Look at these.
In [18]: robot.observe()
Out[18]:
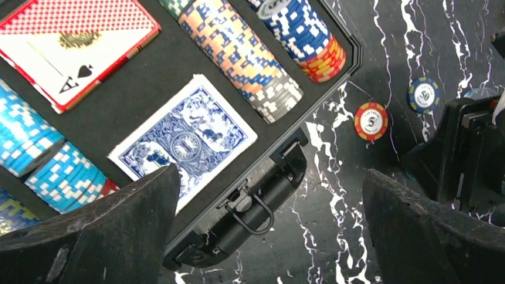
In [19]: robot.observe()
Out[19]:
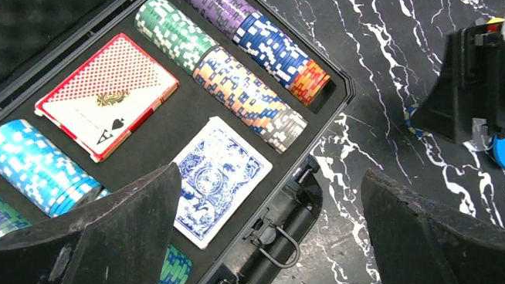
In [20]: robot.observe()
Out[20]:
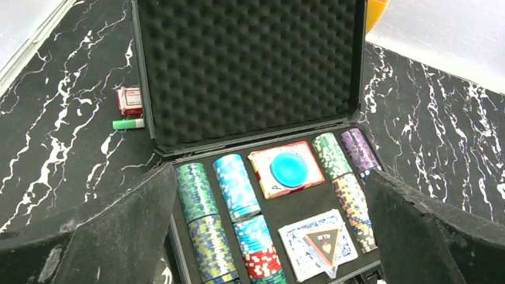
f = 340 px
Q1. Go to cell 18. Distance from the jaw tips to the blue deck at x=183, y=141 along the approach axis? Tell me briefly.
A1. 74 millimetres ahead.

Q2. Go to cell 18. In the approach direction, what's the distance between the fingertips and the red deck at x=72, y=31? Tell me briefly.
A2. Close to 114 millimetres.

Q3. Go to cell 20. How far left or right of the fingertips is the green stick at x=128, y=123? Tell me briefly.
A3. Maybe 203 millimetres left.

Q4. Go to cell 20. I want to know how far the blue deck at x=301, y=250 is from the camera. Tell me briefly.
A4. Close to 406 millimetres.

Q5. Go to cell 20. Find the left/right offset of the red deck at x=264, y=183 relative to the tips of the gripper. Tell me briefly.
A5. Approximately 9 millimetres left.

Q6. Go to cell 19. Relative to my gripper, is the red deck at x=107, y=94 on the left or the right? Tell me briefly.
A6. My answer: left.

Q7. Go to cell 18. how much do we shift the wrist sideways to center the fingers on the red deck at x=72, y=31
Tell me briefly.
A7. Something like 133 millimetres left.

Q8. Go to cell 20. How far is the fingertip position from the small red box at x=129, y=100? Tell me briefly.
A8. Looks like 392 millimetres.

